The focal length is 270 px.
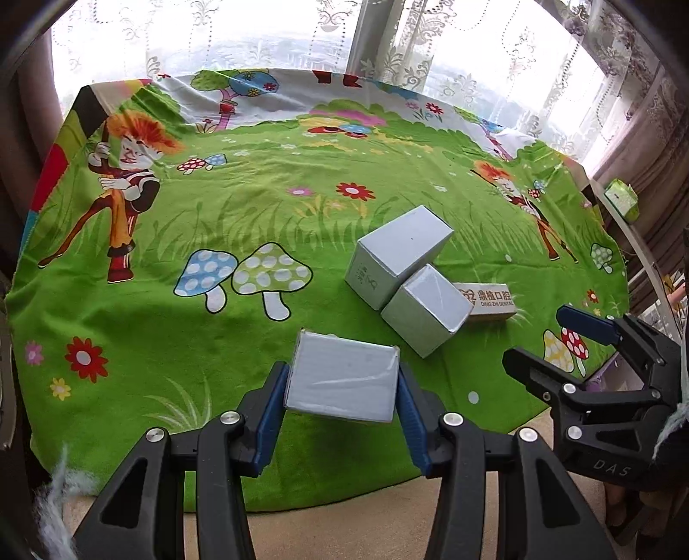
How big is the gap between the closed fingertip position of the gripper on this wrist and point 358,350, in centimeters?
2.9

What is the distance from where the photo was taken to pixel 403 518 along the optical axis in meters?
0.114

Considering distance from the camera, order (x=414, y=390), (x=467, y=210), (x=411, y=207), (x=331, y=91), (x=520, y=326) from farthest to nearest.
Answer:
(x=331, y=91) → (x=467, y=210) → (x=411, y=207) → (x=520, y=326) → (x=414, y=390)

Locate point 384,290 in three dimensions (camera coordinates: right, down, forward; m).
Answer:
(0.029, -0.005, 0.168)

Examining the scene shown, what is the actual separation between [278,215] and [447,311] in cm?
16.1

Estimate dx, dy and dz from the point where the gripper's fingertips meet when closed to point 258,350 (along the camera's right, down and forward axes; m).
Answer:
(-0.050, -0.003, 0.026)

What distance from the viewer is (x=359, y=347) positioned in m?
0.106

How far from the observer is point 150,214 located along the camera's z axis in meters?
0.205

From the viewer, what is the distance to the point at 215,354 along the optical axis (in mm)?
150

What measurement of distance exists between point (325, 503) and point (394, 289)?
0.137 meters

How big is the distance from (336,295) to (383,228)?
5.8 cm

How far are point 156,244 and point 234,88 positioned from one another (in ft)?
1.239

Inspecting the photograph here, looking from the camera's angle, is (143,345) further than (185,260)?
No

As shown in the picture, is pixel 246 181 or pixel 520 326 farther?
pixel 246 181

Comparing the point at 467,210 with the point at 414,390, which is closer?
the point at 414,390

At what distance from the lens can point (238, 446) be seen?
0.066 m

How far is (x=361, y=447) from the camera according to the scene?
5.40 inches

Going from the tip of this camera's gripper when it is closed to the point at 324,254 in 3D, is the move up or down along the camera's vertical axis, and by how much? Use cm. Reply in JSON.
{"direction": "up", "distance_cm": 6.9}

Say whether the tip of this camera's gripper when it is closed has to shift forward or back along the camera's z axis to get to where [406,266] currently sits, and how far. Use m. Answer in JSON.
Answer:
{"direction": "forward", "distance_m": 0.032}

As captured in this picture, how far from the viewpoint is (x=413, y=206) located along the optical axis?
0.890 ft

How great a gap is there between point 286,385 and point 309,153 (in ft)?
0.980

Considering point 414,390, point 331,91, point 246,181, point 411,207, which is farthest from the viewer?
point 331,91

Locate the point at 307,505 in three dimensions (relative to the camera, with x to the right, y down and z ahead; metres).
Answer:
(-0.018, 0.114, 0.113)

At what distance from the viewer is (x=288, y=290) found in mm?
184

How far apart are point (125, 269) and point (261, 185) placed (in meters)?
0.156

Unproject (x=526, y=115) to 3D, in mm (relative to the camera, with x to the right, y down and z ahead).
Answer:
(508, -498, 459)

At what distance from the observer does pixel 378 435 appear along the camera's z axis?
0.143 meters
